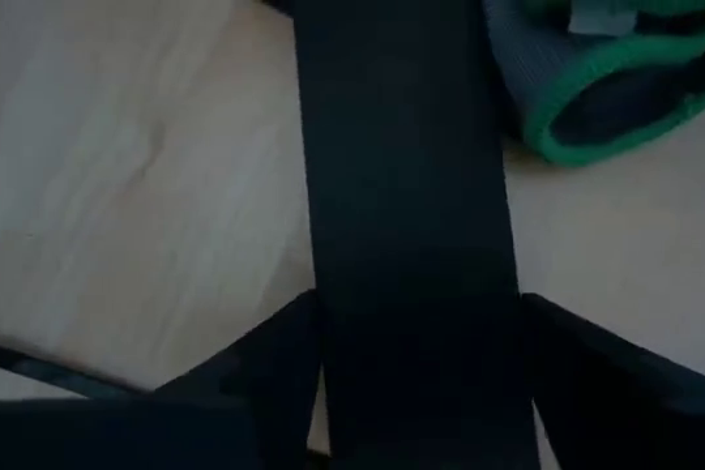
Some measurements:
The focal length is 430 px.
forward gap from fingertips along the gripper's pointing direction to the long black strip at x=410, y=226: 6 millimetres.
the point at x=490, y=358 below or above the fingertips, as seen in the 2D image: Below.
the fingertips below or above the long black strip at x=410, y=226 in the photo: Below.
